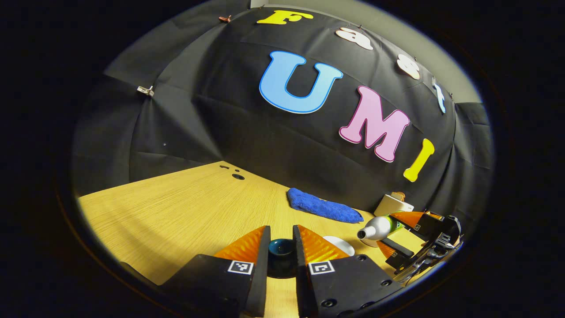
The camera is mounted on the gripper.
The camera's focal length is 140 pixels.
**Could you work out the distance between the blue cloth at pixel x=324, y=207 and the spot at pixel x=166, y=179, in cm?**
51.2 cm.

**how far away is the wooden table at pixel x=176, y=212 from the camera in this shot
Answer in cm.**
18.4 cm.

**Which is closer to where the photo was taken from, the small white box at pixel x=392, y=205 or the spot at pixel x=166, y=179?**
The spot at pixel x=166, y=179.

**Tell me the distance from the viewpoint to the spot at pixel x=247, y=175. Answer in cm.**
61.6 cm.

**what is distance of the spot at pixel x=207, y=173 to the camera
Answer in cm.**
44.2 cm.

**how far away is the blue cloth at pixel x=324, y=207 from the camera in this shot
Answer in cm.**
47.9 cm.

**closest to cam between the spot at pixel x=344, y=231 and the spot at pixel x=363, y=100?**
The spot at pixel x=344, y=231.

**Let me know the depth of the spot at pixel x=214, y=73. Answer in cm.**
46.5 cm.

